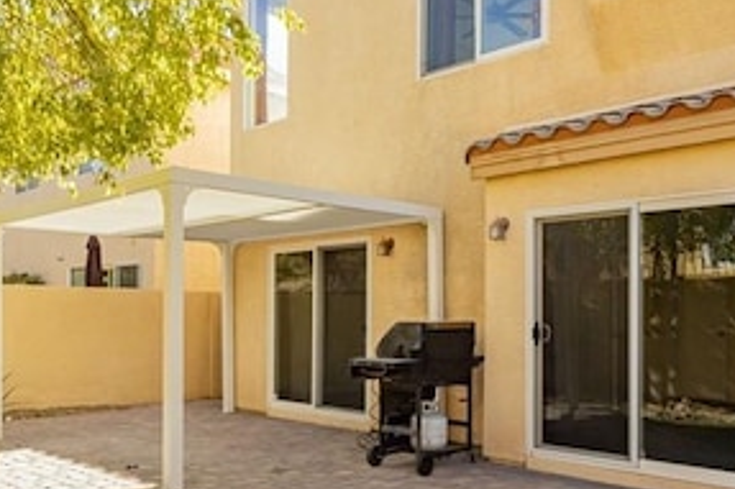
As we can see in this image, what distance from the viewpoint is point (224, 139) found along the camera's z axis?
22632 millimetres

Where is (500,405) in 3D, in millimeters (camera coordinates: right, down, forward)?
(1660, 2034, 10050)

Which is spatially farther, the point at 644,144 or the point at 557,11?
the point at 557,11

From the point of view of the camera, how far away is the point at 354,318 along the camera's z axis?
13145 millimetres

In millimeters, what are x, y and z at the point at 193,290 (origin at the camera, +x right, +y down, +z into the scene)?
(-4221, 1140, 19408)

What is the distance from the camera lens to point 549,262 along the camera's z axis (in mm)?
9755

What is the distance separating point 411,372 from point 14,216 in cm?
629

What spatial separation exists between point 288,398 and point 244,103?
582 cm

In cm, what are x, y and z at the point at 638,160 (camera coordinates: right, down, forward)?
(292, -90, 884)

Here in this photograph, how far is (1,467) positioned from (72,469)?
39.1 inches

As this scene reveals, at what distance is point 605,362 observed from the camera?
9.07m

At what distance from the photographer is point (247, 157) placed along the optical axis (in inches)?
617

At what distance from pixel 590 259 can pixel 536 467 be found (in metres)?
2.56

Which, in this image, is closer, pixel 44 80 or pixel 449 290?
pixel 44 80

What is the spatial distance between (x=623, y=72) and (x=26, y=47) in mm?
6799

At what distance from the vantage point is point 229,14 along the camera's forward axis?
769cm

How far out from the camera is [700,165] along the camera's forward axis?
8380 millimetres

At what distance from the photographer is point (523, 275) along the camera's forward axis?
9842 millimetres

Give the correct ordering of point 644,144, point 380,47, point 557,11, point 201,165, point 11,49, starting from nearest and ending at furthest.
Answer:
point 11,49 < point 644,144 < point 557,11 < point 380,47 < point 201,165

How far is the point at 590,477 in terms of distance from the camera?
906 cm

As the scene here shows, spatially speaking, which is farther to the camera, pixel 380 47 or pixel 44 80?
pixel 380 47

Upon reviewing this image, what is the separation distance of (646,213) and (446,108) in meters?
4.08

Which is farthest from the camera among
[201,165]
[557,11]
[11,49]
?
[201,165]
